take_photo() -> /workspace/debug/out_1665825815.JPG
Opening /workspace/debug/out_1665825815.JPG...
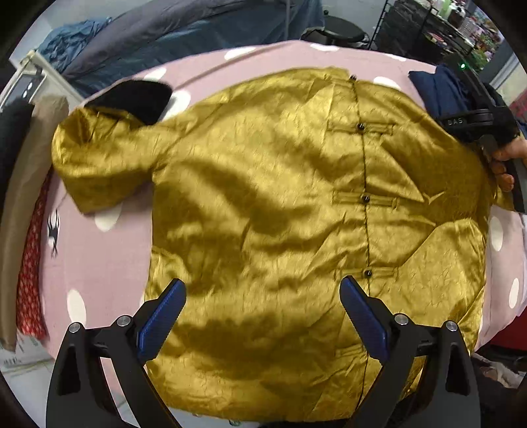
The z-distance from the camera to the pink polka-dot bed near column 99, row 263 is two hundred seventy millimetres.
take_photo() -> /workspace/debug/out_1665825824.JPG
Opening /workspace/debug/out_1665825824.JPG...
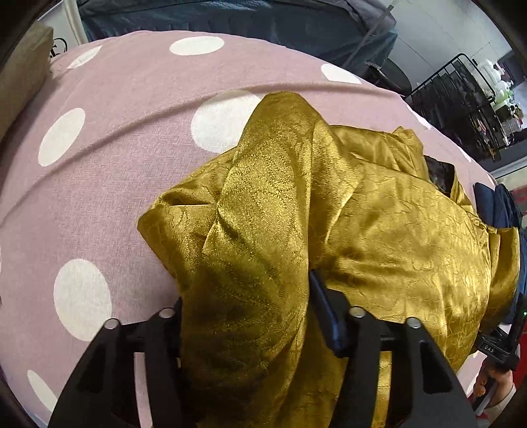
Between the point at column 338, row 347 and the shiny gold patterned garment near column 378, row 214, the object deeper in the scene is the shiny gold patterned garment near column 378, row 214.
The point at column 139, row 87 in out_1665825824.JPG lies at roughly one hundred thirty-seven millimetres from the camera.
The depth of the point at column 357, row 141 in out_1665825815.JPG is two hundred ten millimetres.
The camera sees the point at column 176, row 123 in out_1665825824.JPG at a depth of one hundred thirty-eight millimetres.
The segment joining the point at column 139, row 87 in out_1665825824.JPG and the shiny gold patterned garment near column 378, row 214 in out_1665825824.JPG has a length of two hundred thirty-eight millimetres.
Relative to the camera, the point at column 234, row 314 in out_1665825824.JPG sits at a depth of seventy-three millimetres.
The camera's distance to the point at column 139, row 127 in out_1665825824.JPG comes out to one hundred thirty-one millimetres.
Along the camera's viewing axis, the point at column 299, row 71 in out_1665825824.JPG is one hundred seventy-nine millimetres out.
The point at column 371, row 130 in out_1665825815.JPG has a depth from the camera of two hundred seven millimetres.
